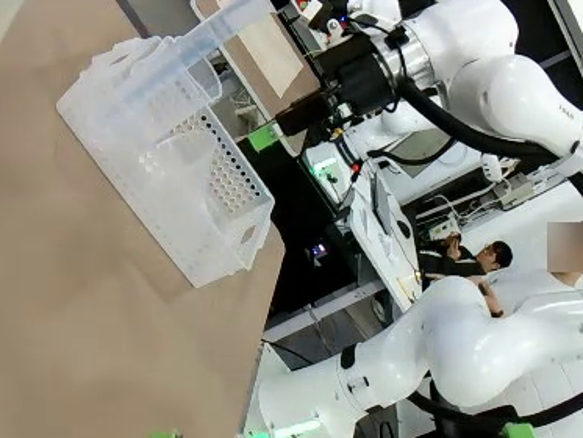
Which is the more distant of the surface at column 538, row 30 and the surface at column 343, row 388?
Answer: the surface at column 538, row 30
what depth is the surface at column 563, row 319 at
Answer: 74.1 centimeters
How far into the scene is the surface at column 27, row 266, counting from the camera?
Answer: 43.4 centimeters
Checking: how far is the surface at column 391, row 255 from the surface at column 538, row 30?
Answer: 336.5 centimeters
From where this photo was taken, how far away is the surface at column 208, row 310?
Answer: 65.5 centimeters
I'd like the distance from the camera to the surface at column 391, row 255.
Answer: 217.0 centimeters
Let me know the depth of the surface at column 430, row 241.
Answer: 432.9 centimeters
